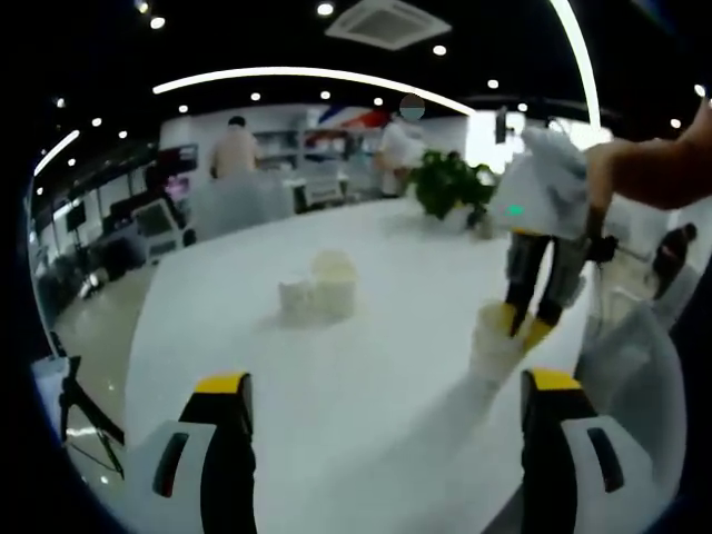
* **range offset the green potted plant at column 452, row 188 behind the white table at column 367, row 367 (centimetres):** 43.1
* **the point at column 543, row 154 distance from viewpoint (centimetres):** 10.6
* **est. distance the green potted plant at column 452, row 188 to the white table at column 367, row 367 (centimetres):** 66.1
